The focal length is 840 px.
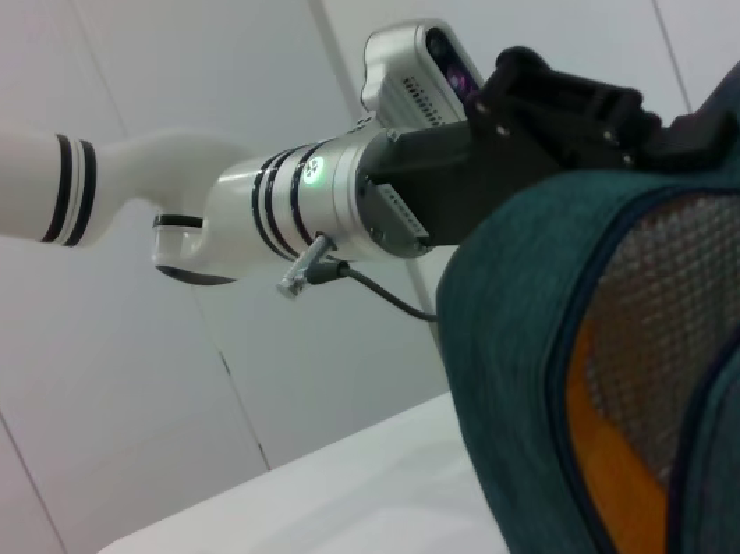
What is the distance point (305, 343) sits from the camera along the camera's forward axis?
1.528m

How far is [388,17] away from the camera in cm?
124.4

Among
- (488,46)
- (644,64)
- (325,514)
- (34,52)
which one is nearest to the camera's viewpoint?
(325,514)

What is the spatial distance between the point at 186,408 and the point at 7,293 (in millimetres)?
355

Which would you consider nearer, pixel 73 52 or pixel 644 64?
pixel 644 64

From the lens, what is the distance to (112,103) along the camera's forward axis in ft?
4.740

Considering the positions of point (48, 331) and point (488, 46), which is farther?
point (48, 331)

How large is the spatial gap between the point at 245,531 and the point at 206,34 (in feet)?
3.407

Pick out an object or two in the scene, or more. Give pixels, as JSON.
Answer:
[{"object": "bag", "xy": [549, 326]}]

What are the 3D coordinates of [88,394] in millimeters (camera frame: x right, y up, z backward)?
(-488, -205, -1481)

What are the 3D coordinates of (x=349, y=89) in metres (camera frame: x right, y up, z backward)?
(-0.036, 0.329, -1.494)

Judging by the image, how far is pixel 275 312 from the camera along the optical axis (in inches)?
59.63

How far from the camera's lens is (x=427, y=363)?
156.2cm

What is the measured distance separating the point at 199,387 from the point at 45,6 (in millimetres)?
684

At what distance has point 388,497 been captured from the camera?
60.2 centimetres

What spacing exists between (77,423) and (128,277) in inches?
10.67

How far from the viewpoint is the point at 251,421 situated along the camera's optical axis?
152.8 cm

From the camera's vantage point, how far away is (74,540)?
1502 millimetres
